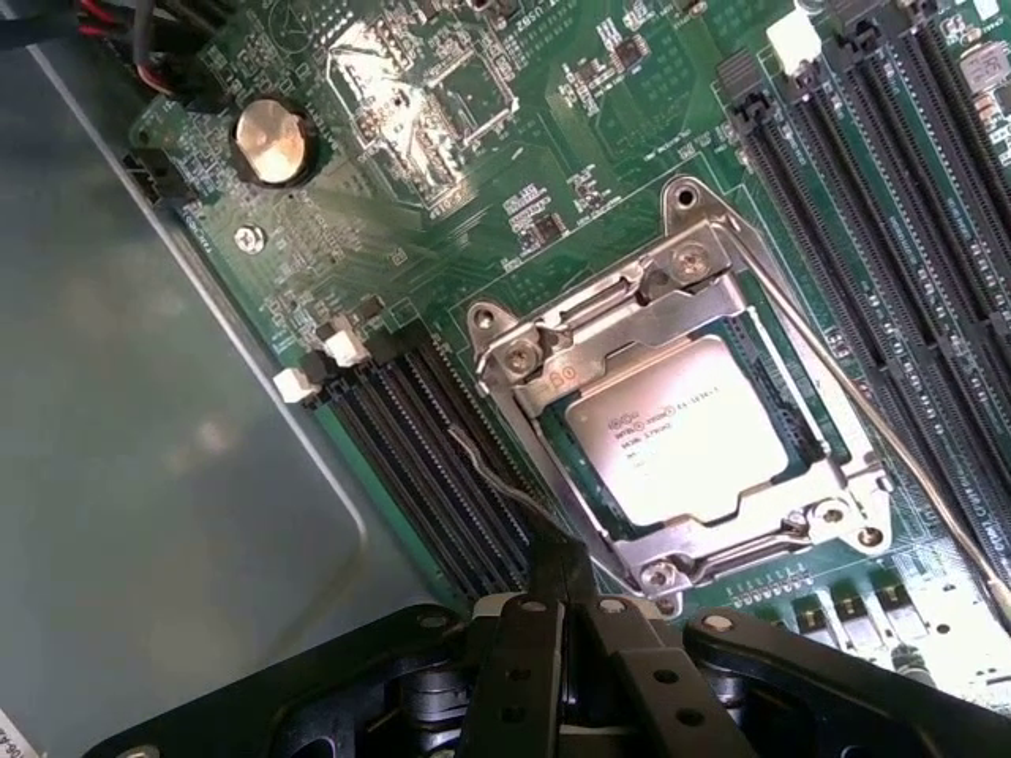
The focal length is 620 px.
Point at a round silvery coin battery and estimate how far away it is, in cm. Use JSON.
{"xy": [270, 139], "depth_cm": 15.4}
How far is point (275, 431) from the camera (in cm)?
17.3
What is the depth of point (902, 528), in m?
0.148
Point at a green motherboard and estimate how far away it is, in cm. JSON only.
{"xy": [615, 142], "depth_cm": 13.8}
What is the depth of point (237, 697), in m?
0.082
